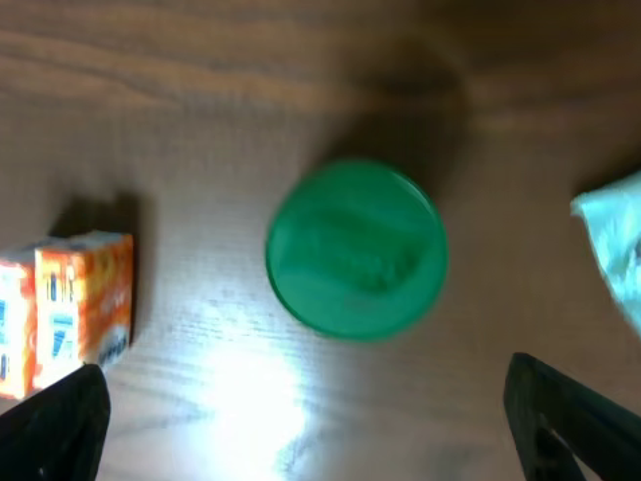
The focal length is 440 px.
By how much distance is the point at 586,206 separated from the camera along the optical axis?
218 mm

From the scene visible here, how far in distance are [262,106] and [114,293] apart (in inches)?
5.00

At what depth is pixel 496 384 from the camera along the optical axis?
25.2cm

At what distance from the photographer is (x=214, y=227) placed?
0.796 feet

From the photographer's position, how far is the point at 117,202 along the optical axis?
24.3 cm

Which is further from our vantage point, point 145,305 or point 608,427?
point 145,305

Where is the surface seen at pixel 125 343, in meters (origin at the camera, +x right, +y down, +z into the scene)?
(-0.115, 0.061, 0.251)

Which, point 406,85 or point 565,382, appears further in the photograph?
point 406,85

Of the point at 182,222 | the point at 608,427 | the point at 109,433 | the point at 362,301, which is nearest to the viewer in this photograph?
the point at 608,427

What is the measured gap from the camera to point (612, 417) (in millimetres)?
69

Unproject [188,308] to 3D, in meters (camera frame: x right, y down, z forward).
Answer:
(-0.078, 0.040, 0.253)

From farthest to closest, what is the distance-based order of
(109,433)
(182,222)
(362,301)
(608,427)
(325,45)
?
(109,433)
(182,222)
(325,45)
(362,301)
(608,427)

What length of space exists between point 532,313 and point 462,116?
0.370ft

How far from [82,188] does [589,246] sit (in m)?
0.279

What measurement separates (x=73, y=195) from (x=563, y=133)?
26.7 centimetres

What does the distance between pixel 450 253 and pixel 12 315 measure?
22.5cm

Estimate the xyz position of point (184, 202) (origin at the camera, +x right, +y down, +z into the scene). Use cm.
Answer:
(-7.6, -2.1, 24.1)

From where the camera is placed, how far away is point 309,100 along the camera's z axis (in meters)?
0.226

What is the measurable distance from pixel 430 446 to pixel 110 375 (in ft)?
0.656

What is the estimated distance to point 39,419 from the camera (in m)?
0.069

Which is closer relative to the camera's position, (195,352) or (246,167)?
(246,167)

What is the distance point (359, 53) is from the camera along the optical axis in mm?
220

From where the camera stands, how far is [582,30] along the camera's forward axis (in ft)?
0.700
